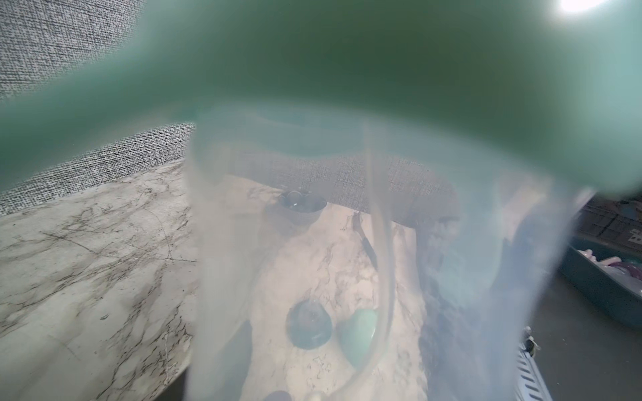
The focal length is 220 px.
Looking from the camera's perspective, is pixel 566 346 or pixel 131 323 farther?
pixel 566 346

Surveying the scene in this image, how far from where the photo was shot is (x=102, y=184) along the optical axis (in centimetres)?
44.8

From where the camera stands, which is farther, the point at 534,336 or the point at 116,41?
the point at 116,41

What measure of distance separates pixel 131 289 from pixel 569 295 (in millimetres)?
822

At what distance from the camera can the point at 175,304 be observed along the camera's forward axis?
291mm

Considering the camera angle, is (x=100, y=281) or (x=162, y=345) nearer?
(x=162, y=345)

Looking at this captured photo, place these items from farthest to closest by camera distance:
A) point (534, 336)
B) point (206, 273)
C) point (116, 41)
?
point (116, 41) → point (534, 336) → point (206, 273)

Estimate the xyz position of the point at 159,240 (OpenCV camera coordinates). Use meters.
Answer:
(-0.277, 0.057, 0.368)

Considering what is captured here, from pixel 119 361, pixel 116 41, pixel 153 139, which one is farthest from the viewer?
pixel 153 139

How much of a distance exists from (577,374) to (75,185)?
3.024 feet

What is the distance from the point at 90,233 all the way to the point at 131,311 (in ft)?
0.555

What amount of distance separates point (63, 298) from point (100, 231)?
0.384 feet

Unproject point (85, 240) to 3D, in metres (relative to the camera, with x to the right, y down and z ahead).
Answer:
(-0.365, 0.050, 0.335)

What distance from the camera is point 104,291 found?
0.284 m

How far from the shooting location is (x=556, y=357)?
358mm

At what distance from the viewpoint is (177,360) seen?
24.3 centimetres

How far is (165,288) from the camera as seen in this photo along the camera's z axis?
304 mm

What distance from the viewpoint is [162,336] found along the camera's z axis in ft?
0.846

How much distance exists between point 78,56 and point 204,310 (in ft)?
1.693

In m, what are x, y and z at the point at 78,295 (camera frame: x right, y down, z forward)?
(-0.306, 0.104, 0.273)

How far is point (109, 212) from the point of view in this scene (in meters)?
0.393

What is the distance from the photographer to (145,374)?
0.227 metres

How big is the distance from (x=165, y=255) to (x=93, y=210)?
170 millimetres
